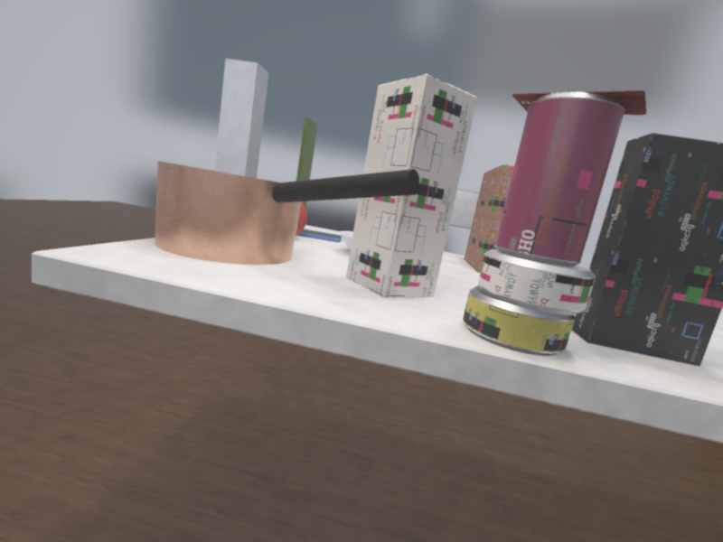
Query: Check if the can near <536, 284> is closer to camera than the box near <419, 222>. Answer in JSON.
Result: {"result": true}
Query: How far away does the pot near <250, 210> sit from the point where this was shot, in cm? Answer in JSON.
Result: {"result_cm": 40.0}
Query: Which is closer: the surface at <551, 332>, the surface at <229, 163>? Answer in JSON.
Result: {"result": "surface at <551, 332>"}
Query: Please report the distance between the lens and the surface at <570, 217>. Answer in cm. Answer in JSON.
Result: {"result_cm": 27.2}
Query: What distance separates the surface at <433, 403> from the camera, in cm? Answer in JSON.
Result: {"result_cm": 139.6}
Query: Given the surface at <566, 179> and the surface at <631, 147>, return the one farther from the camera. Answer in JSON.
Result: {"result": "surface at <631, 147>"}
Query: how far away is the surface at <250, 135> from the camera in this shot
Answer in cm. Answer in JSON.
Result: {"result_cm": 214.1}
